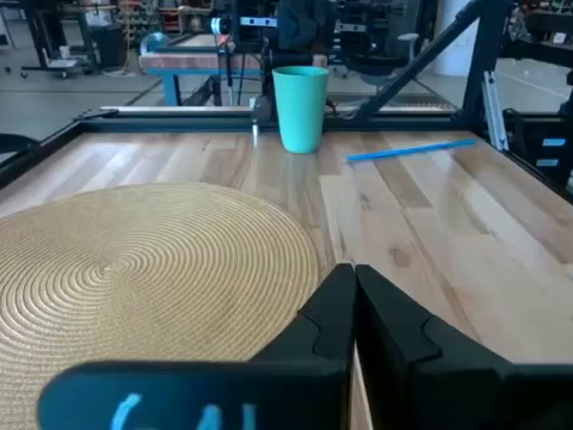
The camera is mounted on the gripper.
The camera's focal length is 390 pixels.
Query: Taking 30 cm as the threshold, is the spot at pixel [349, 169] beyond it from the camera?
Result: yes
Query: So how far away from us is the spot at pixel [68, 37] in this picture?
Result: roughly 516 cm
Query: Please report the distance between the lens and the spot at pixel [435, 53].
Result: roughly 72 cm
Query: How far into the scene is the spot at pixel [78, 247], counting from the camera?
Result: roughly 42 cm
Query: Find the depth of the spot at pixel [24, 112].
Result: roughly 367 cm
Query: Judge whether the spot at pixel [190, 145] lies more than 40 cm away from the camera.
Result: yes
